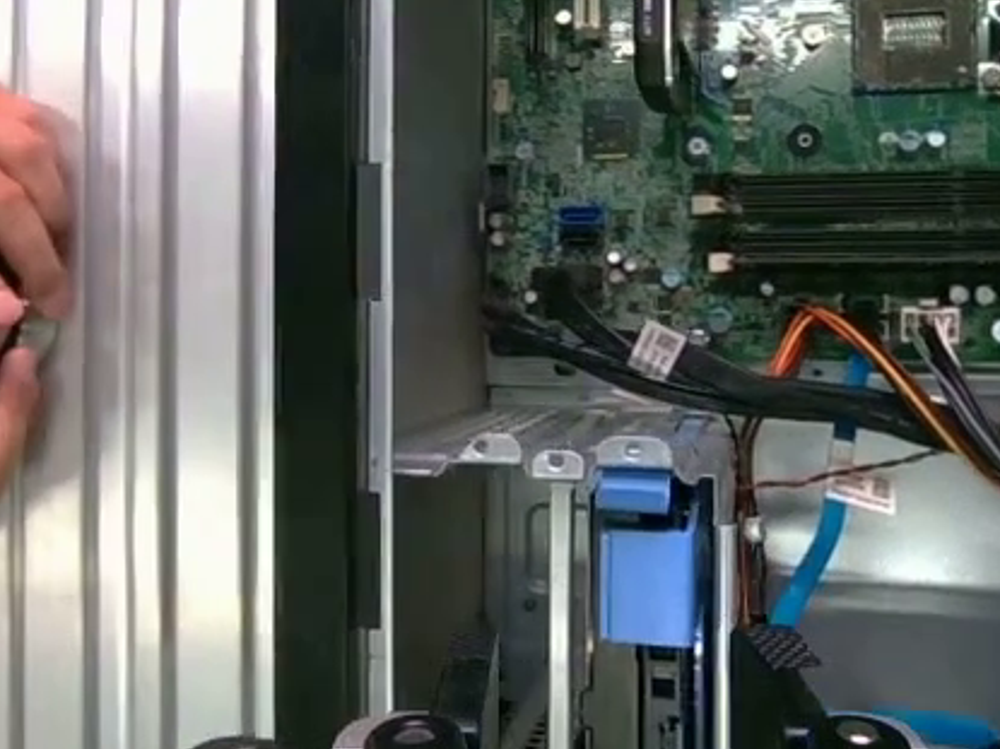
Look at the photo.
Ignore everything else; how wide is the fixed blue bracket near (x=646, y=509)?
2.4 cm
